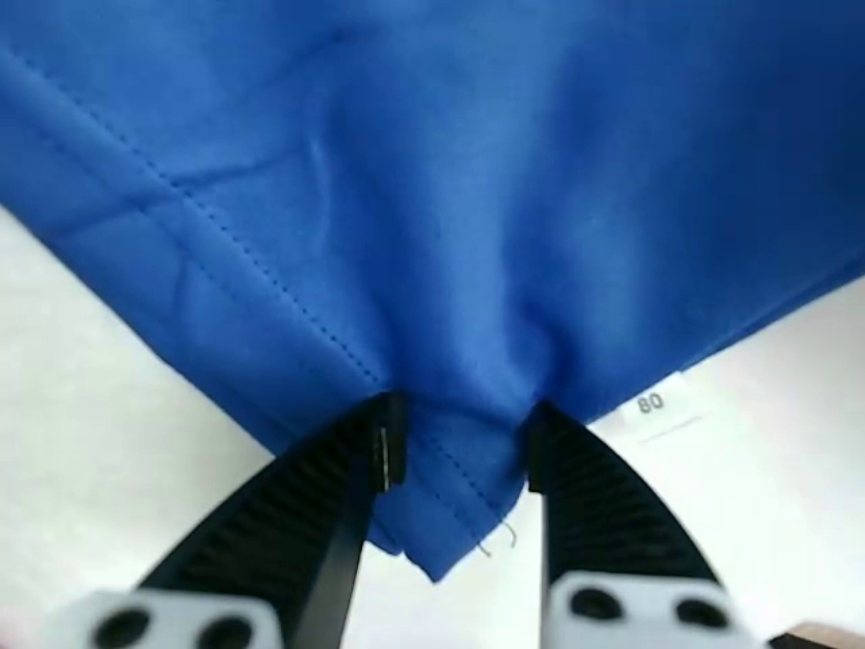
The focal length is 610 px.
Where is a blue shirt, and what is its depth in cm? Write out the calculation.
Location: (446, 202)
Edges: (92, 290), (829, 290)
Size in pixels = 829 − 92 = 737 px
True size ≈ 13.8 cm
Depth = focal length × true size ÷ size in pixels = 610 × 13.8 ÷ 737 = 11.4 cm
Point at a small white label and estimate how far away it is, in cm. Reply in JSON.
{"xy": [654, 403], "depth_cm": 12.7}
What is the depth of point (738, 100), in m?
0.10
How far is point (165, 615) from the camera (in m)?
0.07
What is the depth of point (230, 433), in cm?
13.0
